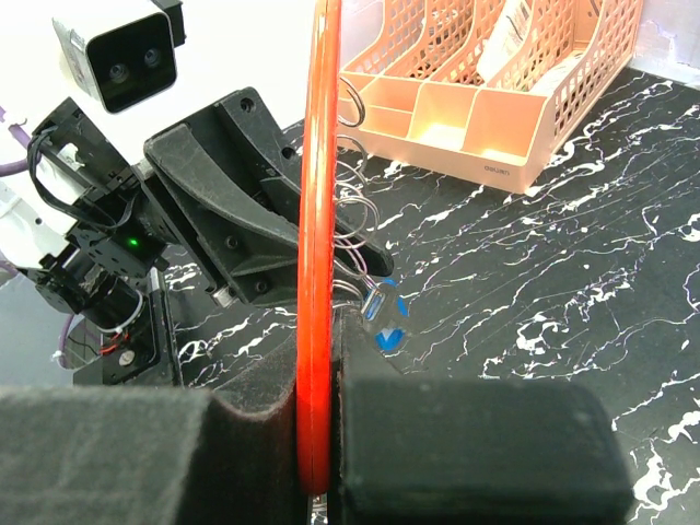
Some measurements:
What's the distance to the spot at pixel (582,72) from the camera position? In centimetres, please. Approximately 49.8 centimetres.
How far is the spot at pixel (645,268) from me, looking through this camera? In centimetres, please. Approximately 39.0 centimetres.
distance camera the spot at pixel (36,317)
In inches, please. Approximately 24.8 inches.
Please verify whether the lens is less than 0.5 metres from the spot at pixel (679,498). Yes.
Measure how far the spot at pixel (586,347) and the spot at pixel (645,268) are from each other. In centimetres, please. Approximately 10.2 centimetres.
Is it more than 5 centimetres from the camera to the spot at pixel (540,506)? No.
